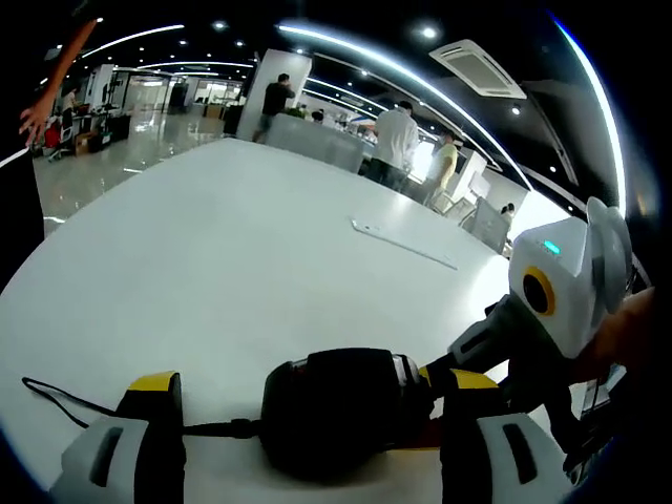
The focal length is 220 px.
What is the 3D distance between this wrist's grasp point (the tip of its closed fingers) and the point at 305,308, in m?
0.092

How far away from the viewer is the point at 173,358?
0.121 metres

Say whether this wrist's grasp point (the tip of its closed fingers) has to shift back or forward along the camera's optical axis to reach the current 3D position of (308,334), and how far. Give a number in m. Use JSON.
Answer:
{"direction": "forward", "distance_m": 0.066}

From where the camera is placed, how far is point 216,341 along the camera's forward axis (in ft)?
0.478

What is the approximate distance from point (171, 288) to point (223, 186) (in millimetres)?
233

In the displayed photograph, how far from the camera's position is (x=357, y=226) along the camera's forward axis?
377mm

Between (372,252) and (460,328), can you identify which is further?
(372,252)

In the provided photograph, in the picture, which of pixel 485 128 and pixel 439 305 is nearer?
pixel 439 305

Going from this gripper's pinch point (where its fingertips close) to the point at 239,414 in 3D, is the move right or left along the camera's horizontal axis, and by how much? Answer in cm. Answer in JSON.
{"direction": "left", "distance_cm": 5.9}

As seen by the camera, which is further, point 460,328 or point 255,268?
point 460,328

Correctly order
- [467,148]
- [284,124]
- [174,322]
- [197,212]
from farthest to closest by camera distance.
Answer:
[467,148] > [284,124] > [197,212] > [174,322]

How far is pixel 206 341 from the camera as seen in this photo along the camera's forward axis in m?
0.142

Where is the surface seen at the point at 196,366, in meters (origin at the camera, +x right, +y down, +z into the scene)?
(-0.091, 0.072, 0.124)

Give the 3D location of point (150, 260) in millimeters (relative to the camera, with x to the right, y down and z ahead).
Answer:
(-175, -3, 171)

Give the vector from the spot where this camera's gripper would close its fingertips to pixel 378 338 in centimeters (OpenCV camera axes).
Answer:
(4.7, 1.4, 8.8)

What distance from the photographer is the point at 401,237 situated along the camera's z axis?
16.15 inches

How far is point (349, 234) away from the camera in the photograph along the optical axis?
0.341 meters

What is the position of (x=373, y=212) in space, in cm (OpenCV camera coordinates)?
(10.0, -11.0, 46.1)

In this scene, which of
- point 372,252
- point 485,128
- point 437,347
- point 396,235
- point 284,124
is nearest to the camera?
point 437,347

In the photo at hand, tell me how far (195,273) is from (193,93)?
18.306ft

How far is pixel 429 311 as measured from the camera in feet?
0.864

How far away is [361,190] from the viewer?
570 millimetres

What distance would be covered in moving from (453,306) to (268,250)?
27.2cm

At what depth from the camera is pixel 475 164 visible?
14.115 ft

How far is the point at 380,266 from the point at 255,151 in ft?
1.683

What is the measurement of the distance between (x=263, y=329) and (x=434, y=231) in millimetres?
519

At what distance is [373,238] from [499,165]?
623.1 cm
